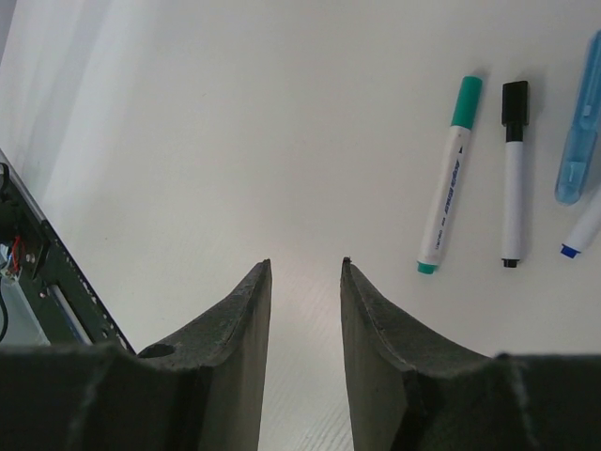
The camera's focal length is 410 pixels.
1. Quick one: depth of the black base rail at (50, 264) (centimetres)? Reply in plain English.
The z-distance from the camera to the black base rail at (50, 264) is 56.3 cm.
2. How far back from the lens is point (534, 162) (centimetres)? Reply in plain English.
Looking through the camera, point (534, 162) is about 22.3 cm away.
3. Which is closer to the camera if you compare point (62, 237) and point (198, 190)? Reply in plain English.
For point (62, 237) versus point (198, 190), closer to the camera is point (198, 190).
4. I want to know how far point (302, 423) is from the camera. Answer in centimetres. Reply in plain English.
The distance from the camera to point (302, 423) is 31.3 cm.
